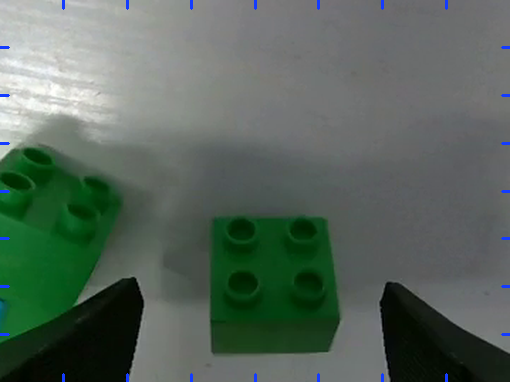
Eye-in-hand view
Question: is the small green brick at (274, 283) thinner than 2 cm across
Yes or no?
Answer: no

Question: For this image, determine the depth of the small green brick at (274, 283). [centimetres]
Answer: 13.7 cm

